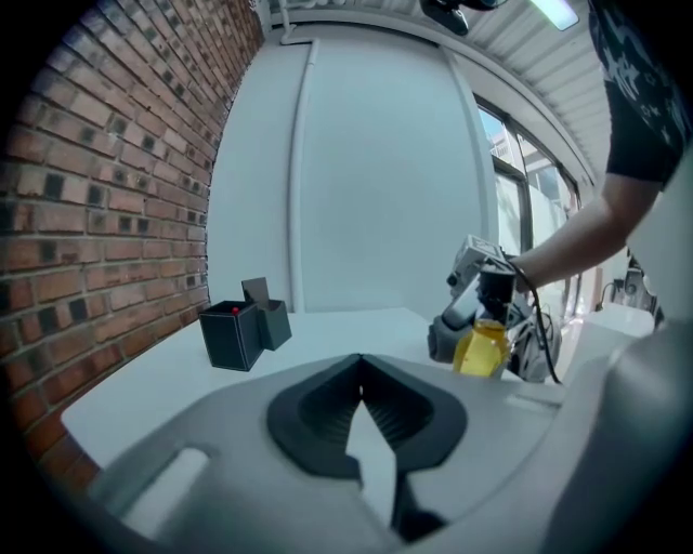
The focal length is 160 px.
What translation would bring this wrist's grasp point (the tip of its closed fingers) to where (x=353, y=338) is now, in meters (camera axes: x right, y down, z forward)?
(-0.003, 0.109, 0.295)

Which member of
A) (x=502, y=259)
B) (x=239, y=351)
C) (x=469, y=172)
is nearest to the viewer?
(x=502, y=259)

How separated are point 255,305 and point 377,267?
443 mm

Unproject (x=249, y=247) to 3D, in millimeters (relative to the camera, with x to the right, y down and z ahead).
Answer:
(-385, -107, 552)

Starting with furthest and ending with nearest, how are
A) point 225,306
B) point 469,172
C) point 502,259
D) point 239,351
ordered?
point 469,172, point 225,306, point 239,351, point 502,259

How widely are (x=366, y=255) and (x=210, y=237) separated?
0.632m

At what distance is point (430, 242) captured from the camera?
0.632 metres

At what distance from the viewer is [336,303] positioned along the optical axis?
2.023ft

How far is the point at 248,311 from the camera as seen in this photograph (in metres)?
0.275

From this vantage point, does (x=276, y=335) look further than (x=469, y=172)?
No

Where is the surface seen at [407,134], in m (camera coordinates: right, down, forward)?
(0.249, -0.628, 0.569)

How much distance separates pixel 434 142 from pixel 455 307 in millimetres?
828

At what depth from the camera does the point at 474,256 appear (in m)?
0.211

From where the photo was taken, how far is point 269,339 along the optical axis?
322 millimetres

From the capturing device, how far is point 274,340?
32.9cm

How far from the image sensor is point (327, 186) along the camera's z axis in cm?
56.5

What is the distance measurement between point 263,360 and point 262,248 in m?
0.416

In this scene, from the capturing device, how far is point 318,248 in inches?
23.11

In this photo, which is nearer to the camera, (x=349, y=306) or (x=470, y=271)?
(x=470, y=271)

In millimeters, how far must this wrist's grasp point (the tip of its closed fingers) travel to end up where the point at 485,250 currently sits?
238

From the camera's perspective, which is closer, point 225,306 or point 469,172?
point 225,306

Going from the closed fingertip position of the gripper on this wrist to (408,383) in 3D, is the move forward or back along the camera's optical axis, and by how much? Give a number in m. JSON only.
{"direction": "back", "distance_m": 0.043}

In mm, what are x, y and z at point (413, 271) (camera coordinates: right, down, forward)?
(249, -18, 637)

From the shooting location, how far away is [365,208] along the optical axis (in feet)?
1.933

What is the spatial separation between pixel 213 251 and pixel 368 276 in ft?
2.062

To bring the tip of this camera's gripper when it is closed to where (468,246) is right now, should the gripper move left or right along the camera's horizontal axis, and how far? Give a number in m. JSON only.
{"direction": "right", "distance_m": 0.166}

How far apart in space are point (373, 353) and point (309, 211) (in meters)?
0.512
